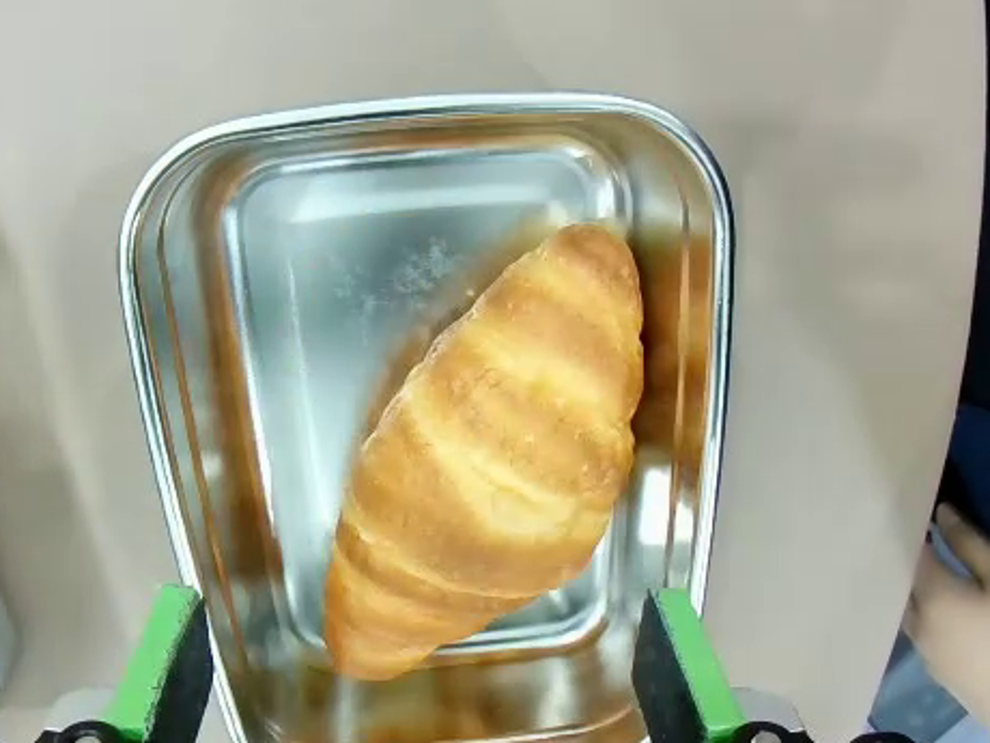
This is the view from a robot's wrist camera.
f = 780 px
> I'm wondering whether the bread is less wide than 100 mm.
Yes.
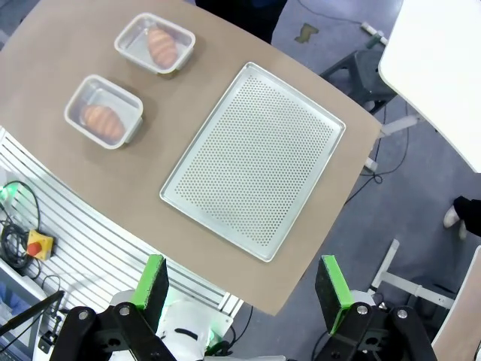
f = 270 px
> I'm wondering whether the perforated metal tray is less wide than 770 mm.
Yes.
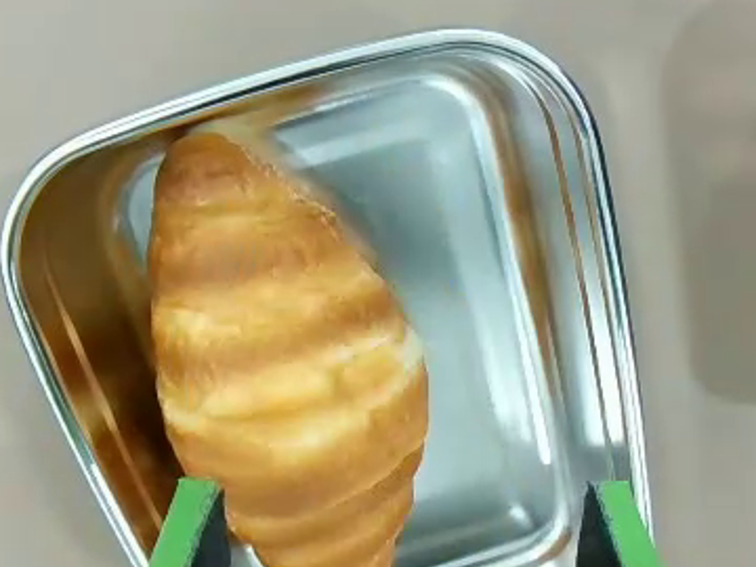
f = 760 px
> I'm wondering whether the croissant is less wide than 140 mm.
Yes.
